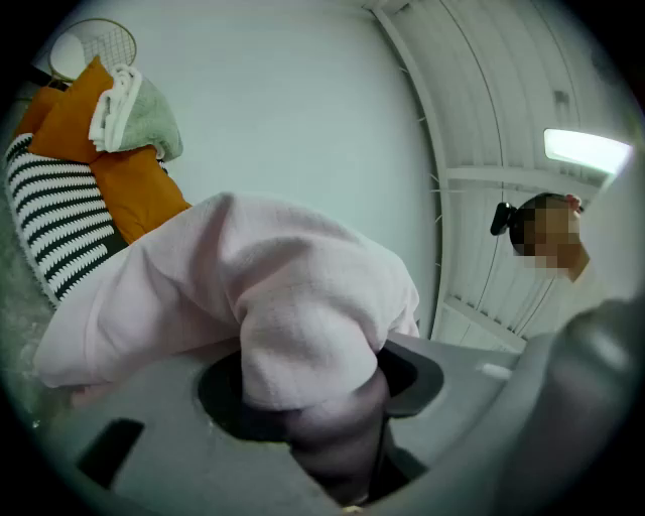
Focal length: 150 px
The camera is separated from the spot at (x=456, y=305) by 1.8 meters.
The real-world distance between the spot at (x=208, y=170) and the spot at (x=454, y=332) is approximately 3.9 meters.
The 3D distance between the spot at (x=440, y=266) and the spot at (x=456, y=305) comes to 0.7 meters.
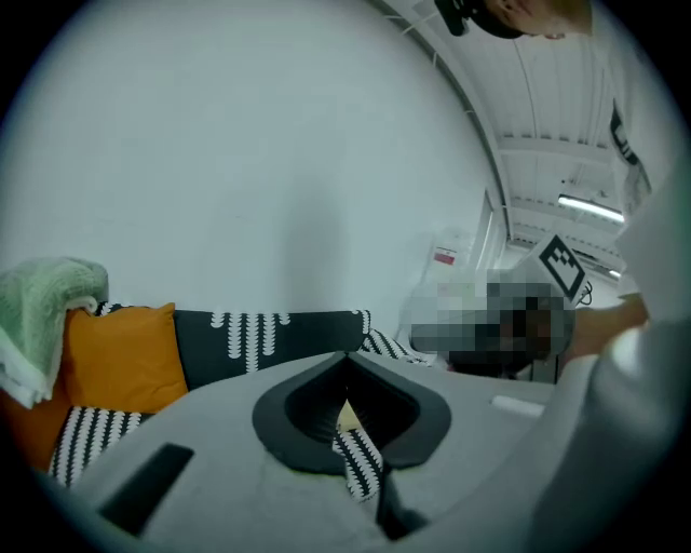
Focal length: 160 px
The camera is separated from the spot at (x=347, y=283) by 0.8 meters.
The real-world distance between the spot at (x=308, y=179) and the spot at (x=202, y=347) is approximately 0.8 meters.
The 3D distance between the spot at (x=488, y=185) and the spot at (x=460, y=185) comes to 1.2 meters.
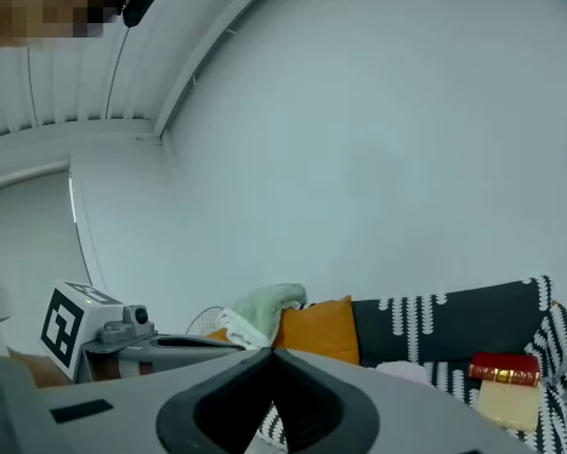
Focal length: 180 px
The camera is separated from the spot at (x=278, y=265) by 1.2 meters.
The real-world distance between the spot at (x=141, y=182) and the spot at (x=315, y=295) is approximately 1.9 meters.
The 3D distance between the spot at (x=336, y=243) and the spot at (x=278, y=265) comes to 0.4 meters.
